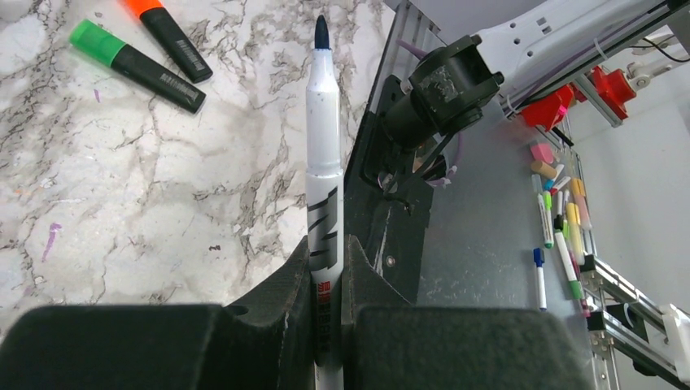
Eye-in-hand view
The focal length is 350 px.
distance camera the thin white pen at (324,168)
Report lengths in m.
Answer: 0.087 m from the camera.
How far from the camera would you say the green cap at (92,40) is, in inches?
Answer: I'd estimate 11.1 in.
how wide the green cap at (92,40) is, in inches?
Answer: Best guess: 0.9 in.
